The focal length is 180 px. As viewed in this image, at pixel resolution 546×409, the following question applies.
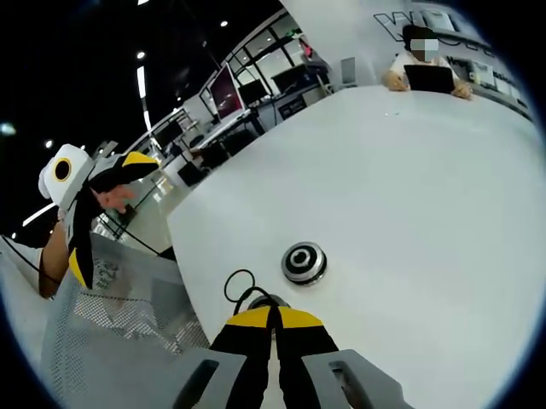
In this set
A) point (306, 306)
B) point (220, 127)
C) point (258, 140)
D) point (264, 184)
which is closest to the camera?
point (306, 306)

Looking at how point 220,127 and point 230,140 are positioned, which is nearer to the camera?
point 220,127

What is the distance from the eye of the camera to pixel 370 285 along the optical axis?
0.13m

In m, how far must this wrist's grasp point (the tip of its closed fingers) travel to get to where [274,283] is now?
0.06

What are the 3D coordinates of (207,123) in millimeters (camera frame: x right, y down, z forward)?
(-1922, -2743, 4427)

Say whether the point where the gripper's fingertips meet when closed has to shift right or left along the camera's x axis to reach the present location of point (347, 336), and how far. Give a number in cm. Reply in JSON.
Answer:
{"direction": "right", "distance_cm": 5.4}

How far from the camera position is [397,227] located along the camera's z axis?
15.7 centimetres

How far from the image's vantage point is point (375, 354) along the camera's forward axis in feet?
0.30

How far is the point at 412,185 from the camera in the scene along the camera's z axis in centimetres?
18.1

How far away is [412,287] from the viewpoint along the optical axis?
4.38 inches

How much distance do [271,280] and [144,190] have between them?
5090mm

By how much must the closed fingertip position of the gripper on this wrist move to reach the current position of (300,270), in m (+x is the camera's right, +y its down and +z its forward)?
(0.020, -0.014, 0.033)

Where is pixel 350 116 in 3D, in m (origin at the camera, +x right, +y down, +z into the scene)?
(0.225, -0.304, 0.442)

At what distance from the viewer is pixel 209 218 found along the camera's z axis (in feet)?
1.17

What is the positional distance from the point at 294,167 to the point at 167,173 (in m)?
3.57

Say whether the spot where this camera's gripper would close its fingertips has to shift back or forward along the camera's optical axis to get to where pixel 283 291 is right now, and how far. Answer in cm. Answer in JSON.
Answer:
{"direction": "forward", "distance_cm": 4.5}

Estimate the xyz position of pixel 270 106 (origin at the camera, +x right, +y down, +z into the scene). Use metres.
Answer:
(-0.053, -1.281, 1.774)

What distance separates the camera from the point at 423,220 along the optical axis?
0.14m

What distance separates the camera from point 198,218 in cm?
38.4

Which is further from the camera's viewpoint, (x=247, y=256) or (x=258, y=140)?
(x=258, y=140)

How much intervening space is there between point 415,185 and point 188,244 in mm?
390

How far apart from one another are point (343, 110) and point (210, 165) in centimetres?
338.3

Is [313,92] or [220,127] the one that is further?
[313,92]

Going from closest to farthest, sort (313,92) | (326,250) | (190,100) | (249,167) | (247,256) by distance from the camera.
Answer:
(326,250) < (247,256) < (249,167) < (313,92) < (190,100)

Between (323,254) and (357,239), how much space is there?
4.2cm

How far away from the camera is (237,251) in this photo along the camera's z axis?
24.4 centimetres

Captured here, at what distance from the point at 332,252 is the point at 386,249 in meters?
0.06
